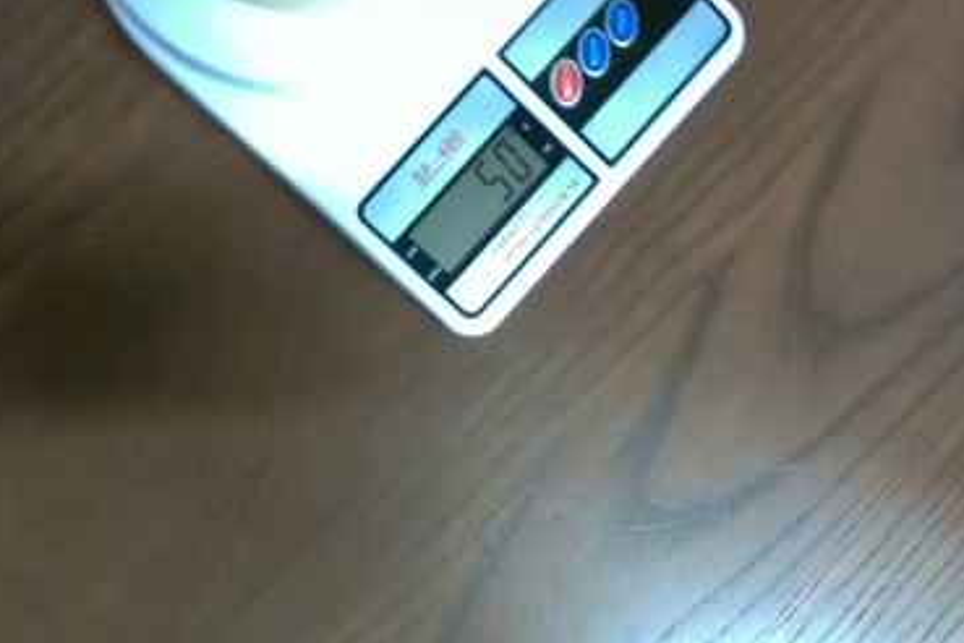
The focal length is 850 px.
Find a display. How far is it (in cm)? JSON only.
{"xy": [484, 194], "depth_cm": 29.2}
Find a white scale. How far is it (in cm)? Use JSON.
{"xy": [461, 103], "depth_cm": 28.9}
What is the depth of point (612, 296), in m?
0.311
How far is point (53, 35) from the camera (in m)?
0.306
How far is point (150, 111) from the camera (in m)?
0.306
